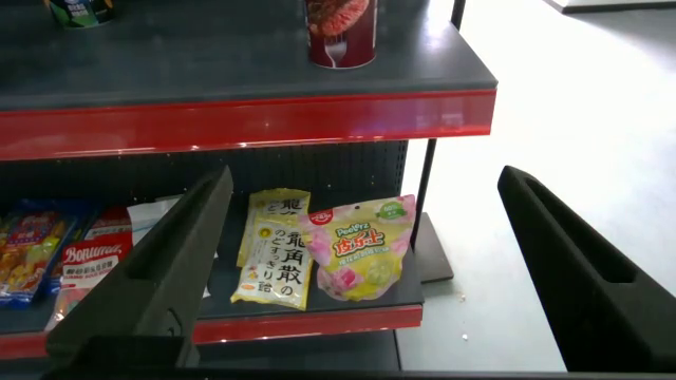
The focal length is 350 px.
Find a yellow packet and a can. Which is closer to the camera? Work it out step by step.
Yellow packet: at (278, 265), depth ≈ 64.4 cm
Can: at (341, 20), depth ≈ 29.3 cm
Compare the depths: 29.3 < 64.4
Closer: can
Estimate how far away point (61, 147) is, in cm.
29.6
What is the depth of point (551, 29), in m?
2.697
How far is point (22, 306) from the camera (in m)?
0.607
